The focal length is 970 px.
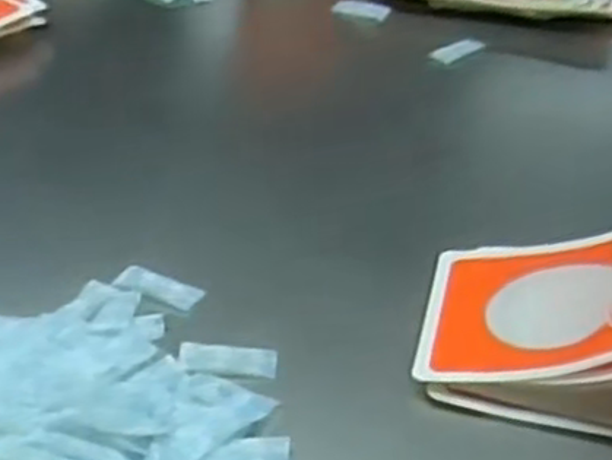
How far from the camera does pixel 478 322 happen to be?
693 millimetres

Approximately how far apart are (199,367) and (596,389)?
0.860ft

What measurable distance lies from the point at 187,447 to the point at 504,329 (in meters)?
0.24

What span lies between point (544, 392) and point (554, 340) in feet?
0.12

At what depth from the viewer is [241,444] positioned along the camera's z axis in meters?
0.59

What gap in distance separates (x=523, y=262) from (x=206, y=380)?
262 millimetres

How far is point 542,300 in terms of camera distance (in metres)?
0.68

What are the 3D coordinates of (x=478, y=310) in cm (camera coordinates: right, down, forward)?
(12.6, 5.9, 70.7)

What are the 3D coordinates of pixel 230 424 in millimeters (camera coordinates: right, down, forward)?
(-48, 122, 601)

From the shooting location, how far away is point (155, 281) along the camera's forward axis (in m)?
0.73

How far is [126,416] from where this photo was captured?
0.59 m

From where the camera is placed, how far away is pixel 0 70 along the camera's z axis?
1.10 meters

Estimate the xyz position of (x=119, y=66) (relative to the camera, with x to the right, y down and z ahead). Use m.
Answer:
(-0.223, -0.193, 1.183)

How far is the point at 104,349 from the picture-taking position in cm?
66.2

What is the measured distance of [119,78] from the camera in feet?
3.87

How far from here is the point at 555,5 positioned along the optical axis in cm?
114.3

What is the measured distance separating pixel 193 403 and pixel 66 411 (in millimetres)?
79
